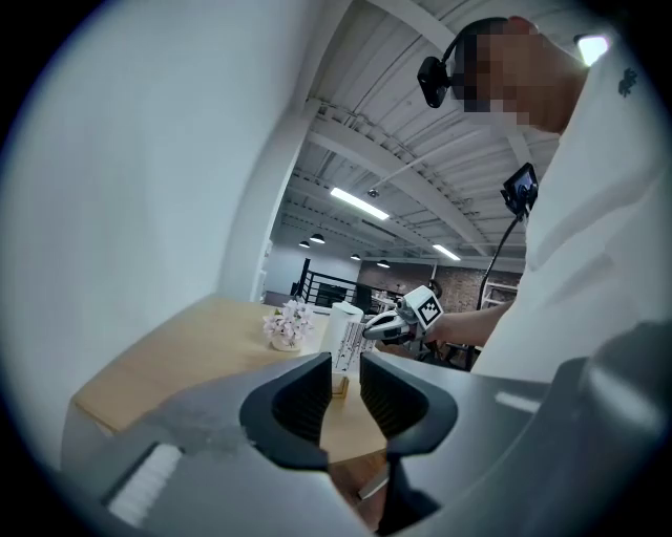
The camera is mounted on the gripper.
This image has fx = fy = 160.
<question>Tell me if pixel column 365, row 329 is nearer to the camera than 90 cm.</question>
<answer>Yes</answer>
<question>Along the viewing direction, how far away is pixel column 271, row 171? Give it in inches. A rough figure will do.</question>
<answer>Roughly 49 in</answer>
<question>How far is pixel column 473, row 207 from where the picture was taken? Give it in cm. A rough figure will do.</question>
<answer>Roughly 238 cm</answer>
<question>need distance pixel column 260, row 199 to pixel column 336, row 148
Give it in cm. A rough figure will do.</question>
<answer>Roughly 124 cm</answer>
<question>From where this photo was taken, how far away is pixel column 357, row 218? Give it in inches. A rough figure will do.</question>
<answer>Roughly 170 in</answer>
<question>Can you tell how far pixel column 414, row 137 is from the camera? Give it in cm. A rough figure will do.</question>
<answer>Roughly 156 cm</answer>
